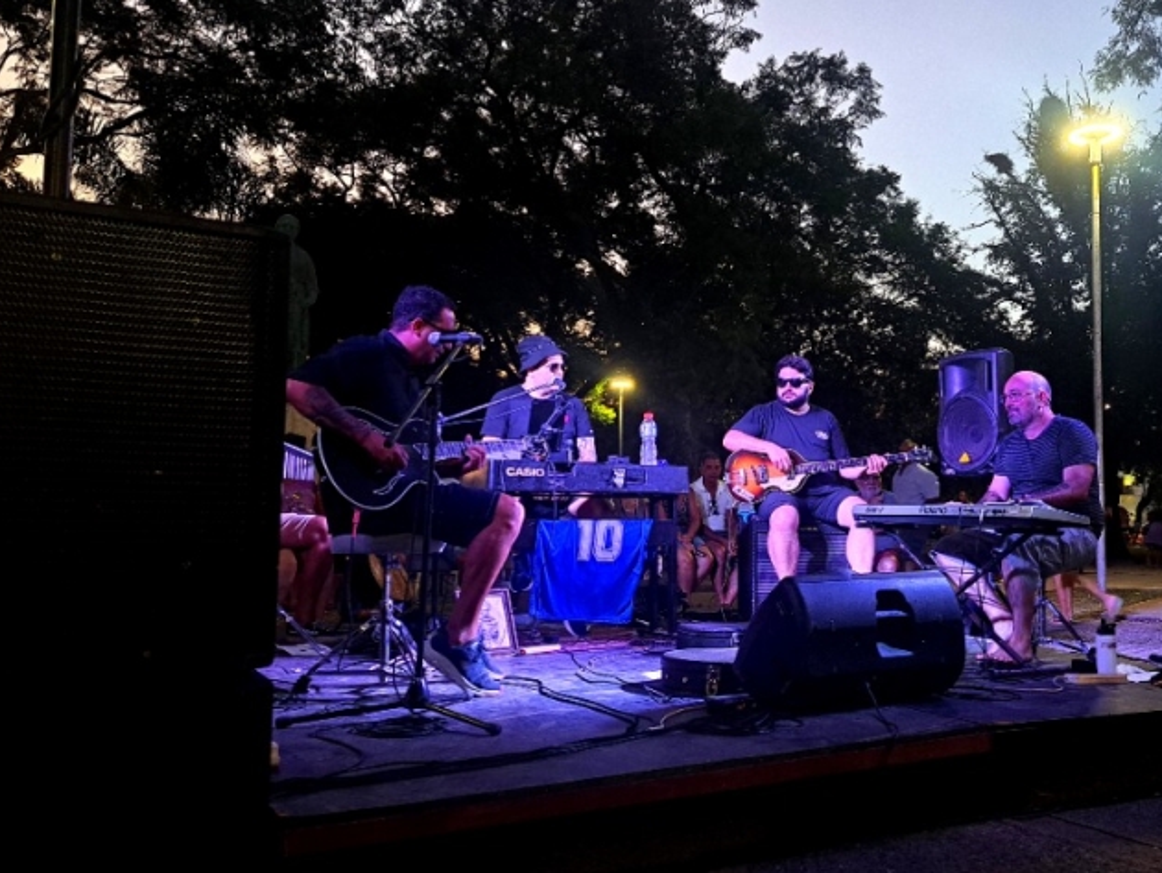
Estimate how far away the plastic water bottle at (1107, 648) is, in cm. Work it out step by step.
Opposite edges: (1103, 618), (1107, 678)
True size across the view ≈ 26.5 cm
Size in pixels = √((1107 - 1103)² + (678 - 618)²) = 60 px
Focal length ≈ 1050 px
Distance = focal length × true size / size in pixels = 1050 × 26.5 / 60 = 463.8 cm
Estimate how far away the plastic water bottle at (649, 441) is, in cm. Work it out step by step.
Opposite edges: (648, 410), (649, 465)
True size across the view ≈ 37.9 cm
Size in pixels = √((649 - 648)² + (465 - 410)²) = 55 px
Distance = focal length × true size / size in pixels = 1050 × 37.9 / 55 = 723.5 cm
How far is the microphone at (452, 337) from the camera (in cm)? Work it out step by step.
Opposite edges: (427, 339), (483, 338)
True size across the view ≈ 21.3 cm
Size in pixels = √((483 - 427)² + (339 - 338)²) = 56 px
Distance = focal length × true size / size in pixels = 1050 × 21.3 / 56 = 399.4 cm
